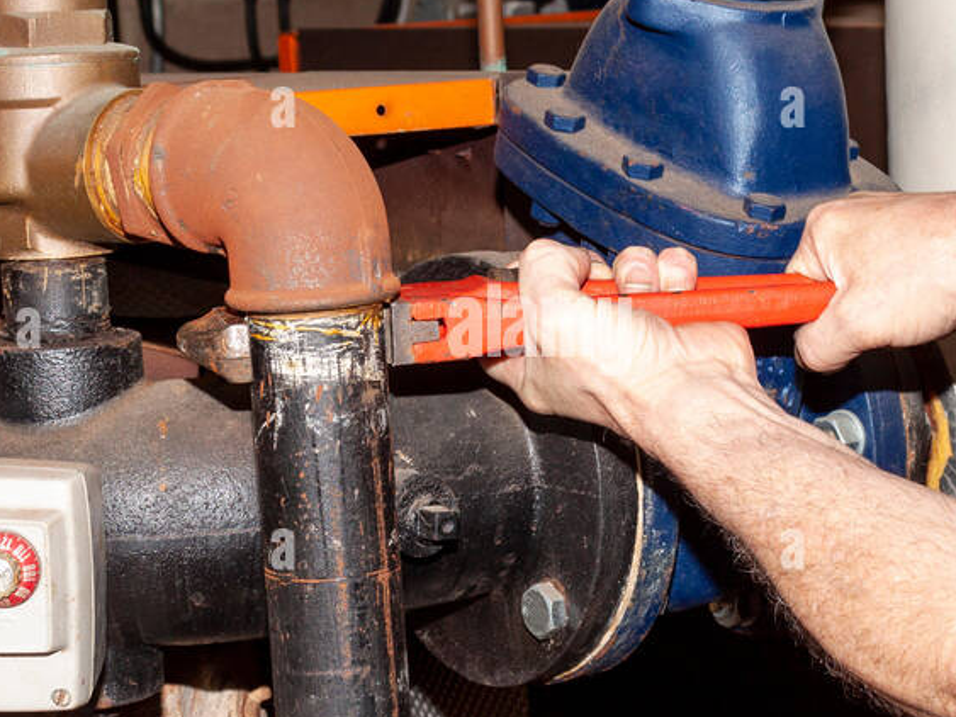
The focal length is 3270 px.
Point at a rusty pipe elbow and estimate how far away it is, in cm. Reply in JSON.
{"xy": [245, 192], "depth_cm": 157.5}
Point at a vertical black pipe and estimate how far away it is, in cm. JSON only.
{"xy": [342, 685], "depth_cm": 160.5}
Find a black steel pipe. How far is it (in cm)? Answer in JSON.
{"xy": [148, 476], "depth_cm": 172.2}
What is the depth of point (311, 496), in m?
1.588
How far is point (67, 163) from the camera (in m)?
1.672
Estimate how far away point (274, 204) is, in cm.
157.3
